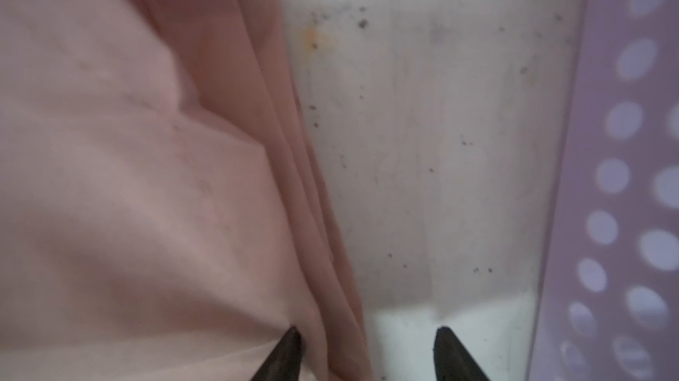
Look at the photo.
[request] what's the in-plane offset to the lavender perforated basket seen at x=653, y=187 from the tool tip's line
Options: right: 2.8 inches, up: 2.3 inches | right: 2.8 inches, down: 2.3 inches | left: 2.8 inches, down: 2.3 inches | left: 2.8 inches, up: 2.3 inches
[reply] right: 2.8 inches, up: 2.3 inches
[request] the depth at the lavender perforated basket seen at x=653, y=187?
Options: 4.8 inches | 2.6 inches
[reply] 2.6 inches
